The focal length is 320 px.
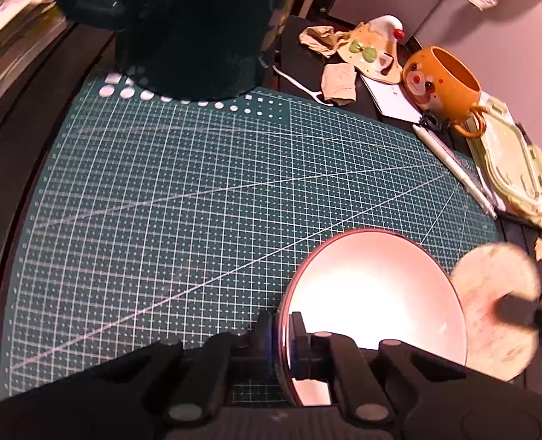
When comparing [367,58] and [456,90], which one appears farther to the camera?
[367,58]

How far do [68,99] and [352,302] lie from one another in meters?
0.269

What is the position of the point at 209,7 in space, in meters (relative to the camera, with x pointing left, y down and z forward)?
(0.043, -0.148, 0.180)

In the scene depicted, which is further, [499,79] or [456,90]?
[499,79]

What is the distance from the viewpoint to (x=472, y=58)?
1173mm

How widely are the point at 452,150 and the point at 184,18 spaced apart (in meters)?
0.333

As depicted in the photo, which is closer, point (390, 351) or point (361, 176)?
point (390, 351)

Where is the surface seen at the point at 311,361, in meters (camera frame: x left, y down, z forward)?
(-0.013, 0.045, 0.093)

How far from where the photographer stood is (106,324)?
0.522 feet

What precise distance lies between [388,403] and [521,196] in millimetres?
418

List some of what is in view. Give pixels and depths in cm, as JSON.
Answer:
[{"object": "mat", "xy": [197, 196], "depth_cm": 21.3}, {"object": "mug", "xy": [444, 81], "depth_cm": 30.7}, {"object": "bowl", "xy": [372, 300], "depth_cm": 15.9}]

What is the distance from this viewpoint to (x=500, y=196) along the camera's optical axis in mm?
334

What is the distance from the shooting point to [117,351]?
154mm

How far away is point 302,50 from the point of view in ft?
1.123

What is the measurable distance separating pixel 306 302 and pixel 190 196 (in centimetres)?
11.1

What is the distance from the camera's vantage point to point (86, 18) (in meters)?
0.169

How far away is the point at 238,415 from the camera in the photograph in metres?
0.056

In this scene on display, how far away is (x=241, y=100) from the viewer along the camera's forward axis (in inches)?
10.45
